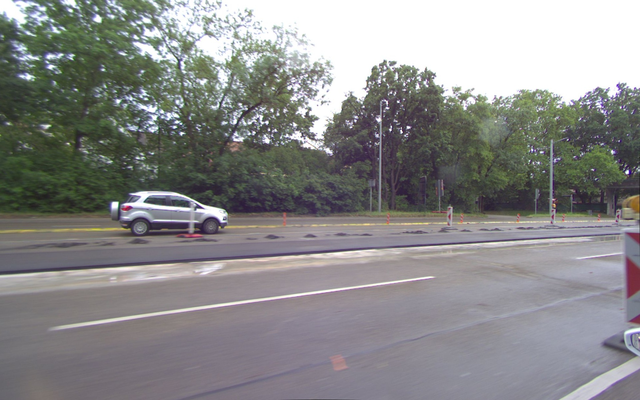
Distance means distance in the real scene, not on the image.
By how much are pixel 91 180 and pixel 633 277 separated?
80.1 feet

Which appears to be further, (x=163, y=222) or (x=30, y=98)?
(x=30, y=98)

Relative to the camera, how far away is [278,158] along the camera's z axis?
96.8ft

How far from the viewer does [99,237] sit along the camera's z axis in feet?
36.1

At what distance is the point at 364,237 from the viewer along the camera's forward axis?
12602 millimetres

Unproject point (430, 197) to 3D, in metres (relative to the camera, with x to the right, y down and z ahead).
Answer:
(11.77, -0.52, 35.88)

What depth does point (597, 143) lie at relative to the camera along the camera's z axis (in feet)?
196

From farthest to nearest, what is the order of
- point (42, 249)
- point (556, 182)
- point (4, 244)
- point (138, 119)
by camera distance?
1. point (556, 182)
2. point (138, 119)
3. point (4, 244)
4. point (42, 249)

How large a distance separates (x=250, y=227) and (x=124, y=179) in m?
11.4

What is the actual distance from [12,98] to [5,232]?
1303cm

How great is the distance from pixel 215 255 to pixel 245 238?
302cm

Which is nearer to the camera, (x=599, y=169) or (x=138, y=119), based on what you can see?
(x=138, y=119)

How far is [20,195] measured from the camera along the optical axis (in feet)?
60.7

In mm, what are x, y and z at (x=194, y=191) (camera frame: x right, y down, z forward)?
(-8837, -747, 22750)

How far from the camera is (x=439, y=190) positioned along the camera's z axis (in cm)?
3409

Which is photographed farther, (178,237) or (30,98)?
(30,98)

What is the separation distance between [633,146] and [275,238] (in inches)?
2843

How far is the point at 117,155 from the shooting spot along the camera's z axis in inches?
984

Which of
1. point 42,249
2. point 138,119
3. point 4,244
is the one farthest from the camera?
point 138,119

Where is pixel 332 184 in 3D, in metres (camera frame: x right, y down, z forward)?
(0.87, -1.50, 28.07)

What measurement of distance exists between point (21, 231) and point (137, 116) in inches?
662

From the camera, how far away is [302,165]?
3079cm

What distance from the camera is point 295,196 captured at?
88.0ft
